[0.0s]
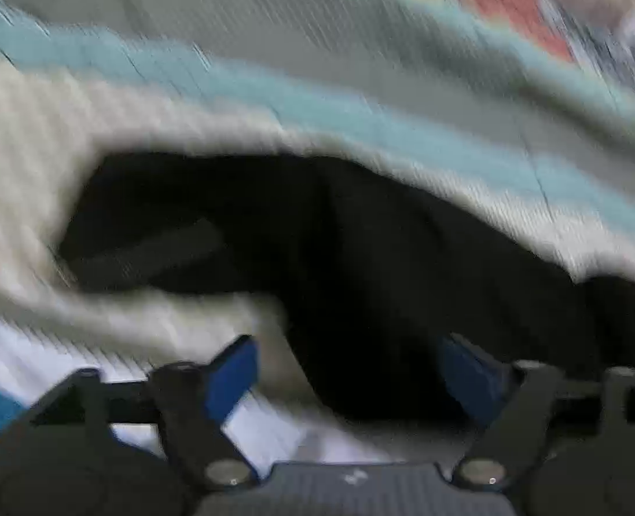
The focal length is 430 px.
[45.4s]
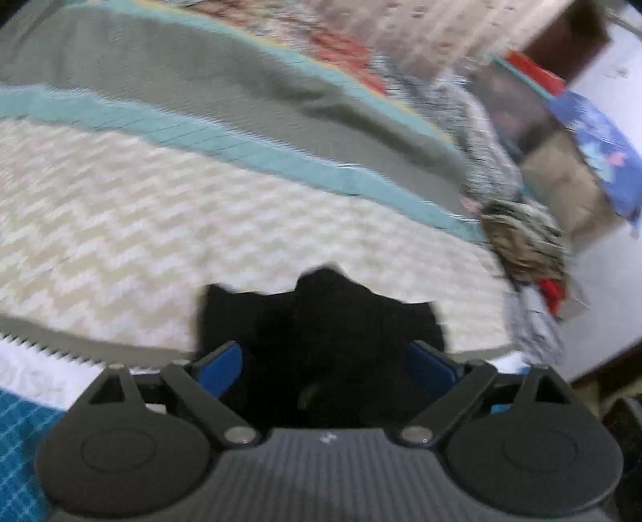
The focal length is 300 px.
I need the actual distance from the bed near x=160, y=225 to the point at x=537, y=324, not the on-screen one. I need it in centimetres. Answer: 66.6 cm.
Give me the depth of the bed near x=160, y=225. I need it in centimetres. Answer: 23.5 cm.
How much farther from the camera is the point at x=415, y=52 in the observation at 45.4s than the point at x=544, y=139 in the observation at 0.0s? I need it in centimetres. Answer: 47.3 cm.
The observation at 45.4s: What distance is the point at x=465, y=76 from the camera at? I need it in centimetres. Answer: 113.6 cm.
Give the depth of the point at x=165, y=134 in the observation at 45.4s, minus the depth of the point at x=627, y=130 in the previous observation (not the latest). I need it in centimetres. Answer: -32.1 cm.
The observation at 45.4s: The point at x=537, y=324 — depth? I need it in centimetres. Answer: 51.2 cm.
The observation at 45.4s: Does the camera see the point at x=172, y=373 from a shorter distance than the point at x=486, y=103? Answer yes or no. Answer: Yes.
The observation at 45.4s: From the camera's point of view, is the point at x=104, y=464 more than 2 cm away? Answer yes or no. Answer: Yes.
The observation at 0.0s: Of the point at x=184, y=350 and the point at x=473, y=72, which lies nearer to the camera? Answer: The point at x=184, y=350.
